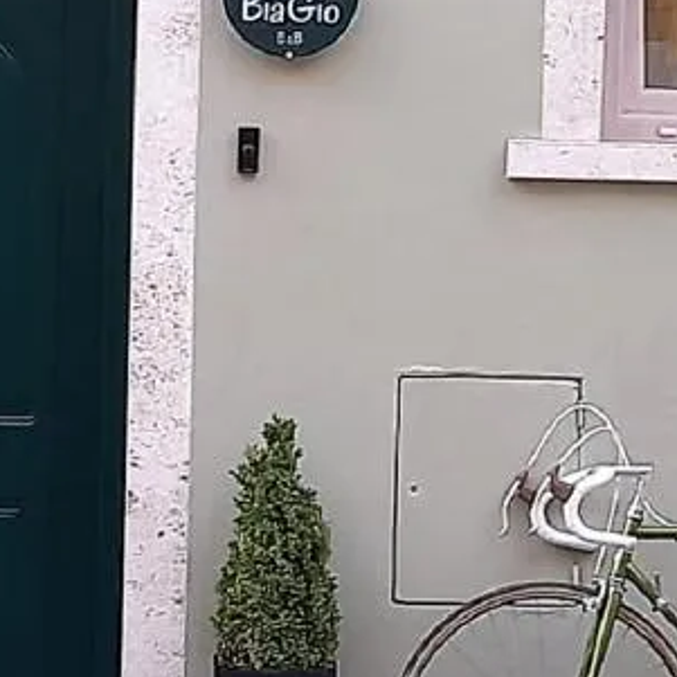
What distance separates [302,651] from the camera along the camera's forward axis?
5.88m

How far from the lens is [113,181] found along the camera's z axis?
6242 millimetres

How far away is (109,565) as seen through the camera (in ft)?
20.6

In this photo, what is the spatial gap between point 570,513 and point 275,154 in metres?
1.18

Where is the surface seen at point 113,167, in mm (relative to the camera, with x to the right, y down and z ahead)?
(-586, -446, 6245)

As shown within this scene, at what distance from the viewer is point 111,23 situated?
6226 millimetres

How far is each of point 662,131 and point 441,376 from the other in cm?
88

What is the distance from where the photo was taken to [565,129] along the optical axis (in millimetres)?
6142

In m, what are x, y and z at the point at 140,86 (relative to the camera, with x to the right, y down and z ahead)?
(-0.50, -0.64, 6.10)

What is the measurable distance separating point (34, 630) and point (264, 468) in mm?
858

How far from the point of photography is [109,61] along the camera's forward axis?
624cm

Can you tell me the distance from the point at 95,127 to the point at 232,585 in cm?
127

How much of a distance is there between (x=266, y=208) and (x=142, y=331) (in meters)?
0.45

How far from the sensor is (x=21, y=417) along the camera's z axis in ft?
20.7

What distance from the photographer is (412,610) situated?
20.4ft

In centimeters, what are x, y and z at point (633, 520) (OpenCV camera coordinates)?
(73, 45, 598)

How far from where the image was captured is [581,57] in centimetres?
613

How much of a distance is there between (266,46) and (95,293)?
0.80m
